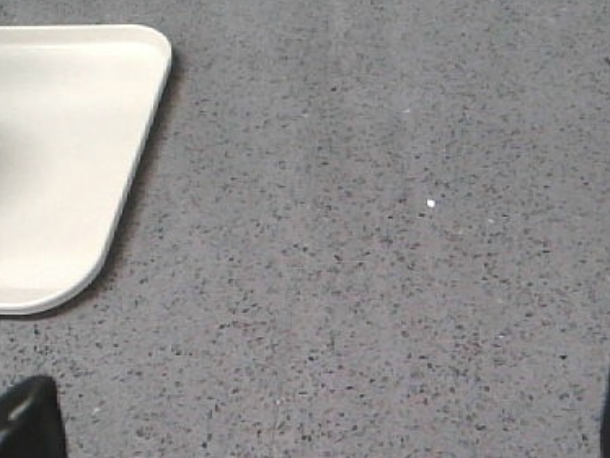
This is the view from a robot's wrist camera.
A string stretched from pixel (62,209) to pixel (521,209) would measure 9.3 inches.
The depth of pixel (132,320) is 14.9 inches.
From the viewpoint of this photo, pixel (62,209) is 16.9 inches away.
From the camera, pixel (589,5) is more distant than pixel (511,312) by 5.7 inches.
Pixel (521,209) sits 15.7 inches from the camera.
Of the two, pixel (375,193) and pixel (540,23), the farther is pixel (540,23).
